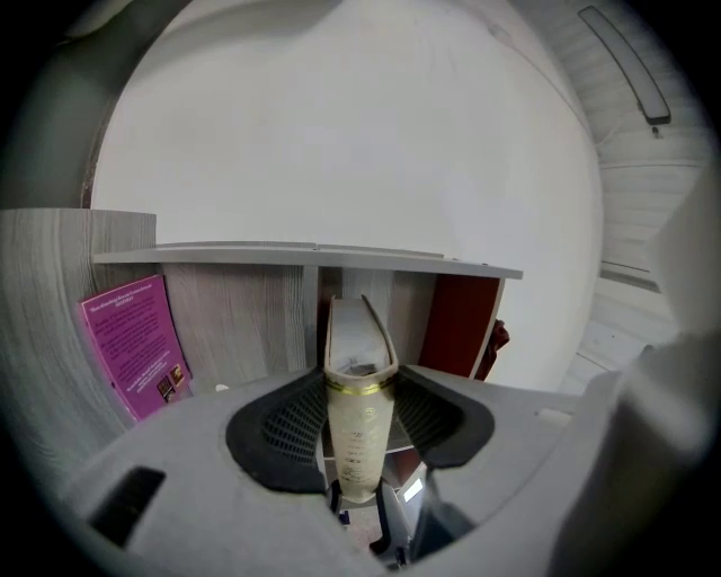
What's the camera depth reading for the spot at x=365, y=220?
25 centimeters
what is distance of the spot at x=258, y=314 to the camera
26 centimeters
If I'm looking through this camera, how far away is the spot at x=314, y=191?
23 centimeters
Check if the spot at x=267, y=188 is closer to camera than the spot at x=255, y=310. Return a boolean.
true
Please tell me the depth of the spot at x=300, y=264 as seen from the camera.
13 centimeters
